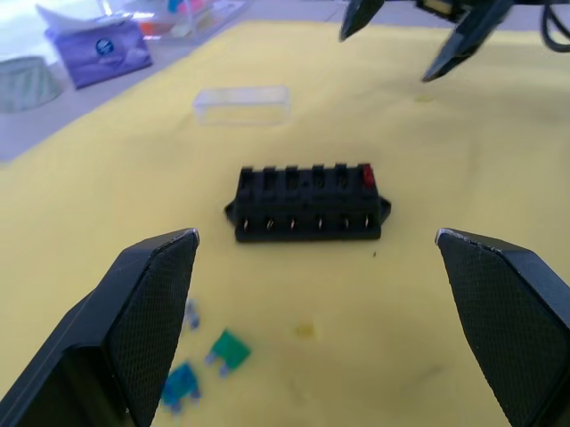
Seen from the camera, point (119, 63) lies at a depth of 510 millimeters.
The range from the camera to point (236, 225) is 226 millimeters.
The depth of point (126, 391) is 61 millimeters.
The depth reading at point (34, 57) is 499 millimeters.
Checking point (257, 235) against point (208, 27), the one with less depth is point (257, 235).
